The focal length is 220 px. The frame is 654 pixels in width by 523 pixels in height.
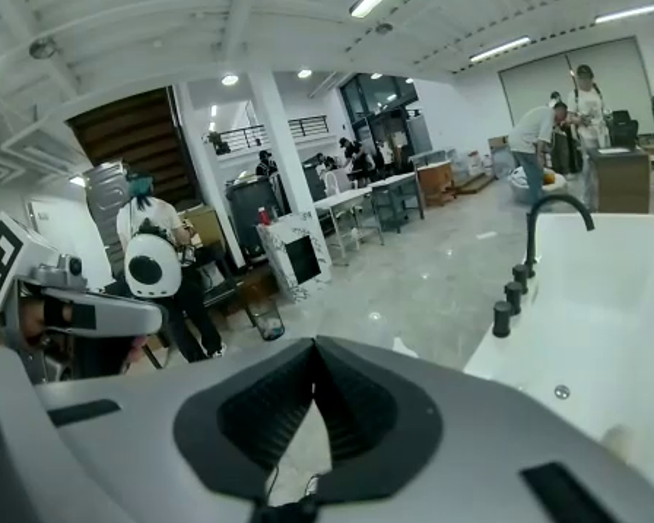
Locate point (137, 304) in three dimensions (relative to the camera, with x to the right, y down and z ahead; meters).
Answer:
(-0.157, 0.041, 0.150)

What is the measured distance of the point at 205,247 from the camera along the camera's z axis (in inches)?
62.22

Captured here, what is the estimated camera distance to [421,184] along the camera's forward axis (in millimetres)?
3989

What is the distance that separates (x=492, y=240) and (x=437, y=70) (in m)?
4.741

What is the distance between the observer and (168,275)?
1014mm

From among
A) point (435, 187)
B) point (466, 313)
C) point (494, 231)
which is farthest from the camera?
point (435, 187)

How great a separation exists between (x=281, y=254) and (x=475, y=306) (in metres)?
1.590

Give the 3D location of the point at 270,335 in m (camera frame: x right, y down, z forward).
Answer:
(-0.439, 0.593, 1.705)

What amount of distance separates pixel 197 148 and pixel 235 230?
3.558 ft

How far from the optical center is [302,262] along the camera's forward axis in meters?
2.109

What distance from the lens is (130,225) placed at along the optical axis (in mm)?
1090

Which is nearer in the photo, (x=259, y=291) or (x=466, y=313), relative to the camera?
(x=466, y=313)

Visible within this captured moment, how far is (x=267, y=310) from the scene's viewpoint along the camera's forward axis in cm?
170.5

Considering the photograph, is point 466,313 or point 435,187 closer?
point 466,313

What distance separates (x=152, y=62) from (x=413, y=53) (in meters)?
4.186

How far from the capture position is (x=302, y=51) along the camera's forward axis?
2217 mm

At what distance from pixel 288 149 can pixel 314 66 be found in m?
1.466

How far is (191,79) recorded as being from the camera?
5.478 ft

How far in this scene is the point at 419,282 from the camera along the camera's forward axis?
1860 mm

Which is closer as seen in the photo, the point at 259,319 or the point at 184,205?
the point at 259,319

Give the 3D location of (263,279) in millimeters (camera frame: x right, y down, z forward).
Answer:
(-707, 213, 2418)

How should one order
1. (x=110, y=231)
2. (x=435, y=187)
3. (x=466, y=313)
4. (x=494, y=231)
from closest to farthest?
(x=466, y=313) → (x=110, y=231) → (x=494, y=231) → (x=435, y=187)

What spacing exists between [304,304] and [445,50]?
5.123 meters
